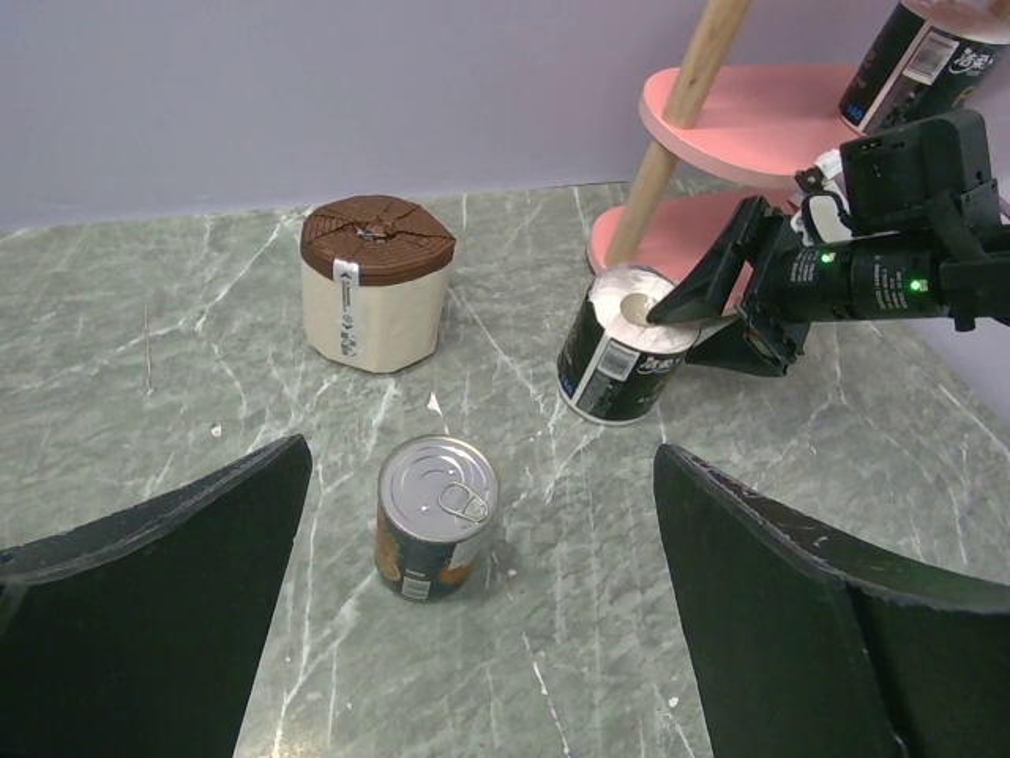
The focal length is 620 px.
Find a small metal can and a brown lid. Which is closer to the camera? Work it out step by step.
Small metal can: pixel (436, 480), depth ≈ 37.8 cm
Brown lid: pixel (387, 236), depth ≈ 49.5 cm
Compare the depths: 37.8 < 49.5
Closer: small metal can
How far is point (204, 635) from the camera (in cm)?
10.1
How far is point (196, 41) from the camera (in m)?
0.518
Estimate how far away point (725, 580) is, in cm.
10.0
